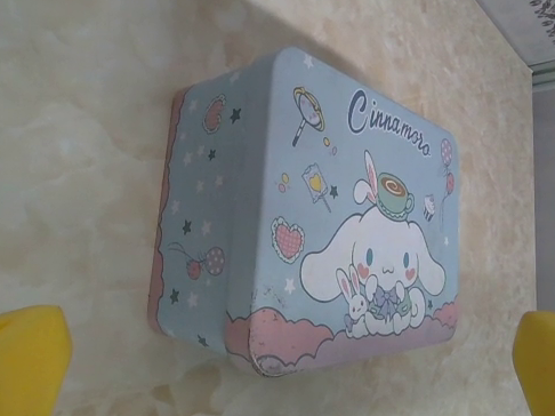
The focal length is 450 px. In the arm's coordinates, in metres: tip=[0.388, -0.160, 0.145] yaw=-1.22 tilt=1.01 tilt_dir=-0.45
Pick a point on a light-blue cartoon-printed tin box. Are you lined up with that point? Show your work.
Light-blue cartoon-printed tin box: at (307, 254)
Spot straight below the gripper: (47, 288)
Error right in the picture ≈ 0.068 m
Error up in the picture ≈ 0.014 m
Picture right, in the arm's axes = (cos(yaw), sin(yaw)) = (cos(-1.22), sin(-1.22)) = (0.344, -0.939)
Picture up, in the arm's axes = (-sin(yaw), cos(yaw)) = (0.939, 0.344)
Move = error right × picture right + error up × picture up = 0.068 × (0.344, -0.939) + 0.014 × (0.939, 0.344) = (0.037, -0.059) m
Goal = tip + move = (0.388, -0.160) + (0.037, -0.059) = (0.425, -0.219) m
Length of the move = √(0.037² + (-0.059)²) = 0.070 m
Lined up (within 0.02 m)? 0.070 ≥ 0.02, so no
